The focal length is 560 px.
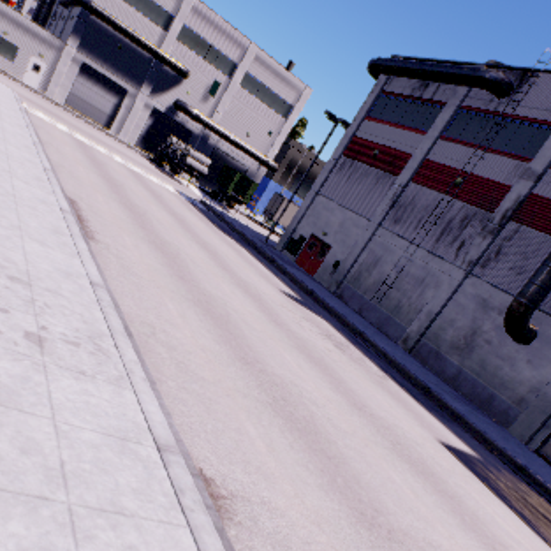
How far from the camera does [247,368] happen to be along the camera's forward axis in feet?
39.3

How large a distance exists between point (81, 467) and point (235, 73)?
208 feet

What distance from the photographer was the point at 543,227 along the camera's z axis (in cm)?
2818

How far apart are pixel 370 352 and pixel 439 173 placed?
47.5 ft

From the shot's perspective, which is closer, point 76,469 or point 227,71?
point 76,469

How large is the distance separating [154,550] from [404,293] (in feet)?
96.6

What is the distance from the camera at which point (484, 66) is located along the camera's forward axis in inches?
1403

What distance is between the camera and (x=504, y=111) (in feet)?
109

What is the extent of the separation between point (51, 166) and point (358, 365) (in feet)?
43.9

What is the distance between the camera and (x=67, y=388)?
6.17 m

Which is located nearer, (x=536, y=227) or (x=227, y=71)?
(x=536, y=227)

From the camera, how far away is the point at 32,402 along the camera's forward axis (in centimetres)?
547

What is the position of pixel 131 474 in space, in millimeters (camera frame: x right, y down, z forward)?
(-1458, 2001, 5296)

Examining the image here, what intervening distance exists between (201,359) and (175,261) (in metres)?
8.09

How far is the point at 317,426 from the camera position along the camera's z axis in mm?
11101

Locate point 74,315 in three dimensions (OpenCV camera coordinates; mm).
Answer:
(-3083, 630, 8344)

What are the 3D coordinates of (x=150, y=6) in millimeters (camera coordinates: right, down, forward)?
(-12459, -25202, 58720)

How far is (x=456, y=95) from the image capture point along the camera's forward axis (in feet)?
119

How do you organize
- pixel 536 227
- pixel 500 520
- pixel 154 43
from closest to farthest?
1. pixel 500 520
2. pixel 536 227
3. pixel 154 43

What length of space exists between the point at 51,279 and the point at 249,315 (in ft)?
27.9

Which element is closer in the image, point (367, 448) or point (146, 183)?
point (367, 448)

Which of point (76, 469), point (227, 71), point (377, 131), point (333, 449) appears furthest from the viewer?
point (227, 71)

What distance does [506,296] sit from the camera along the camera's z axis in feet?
91.5
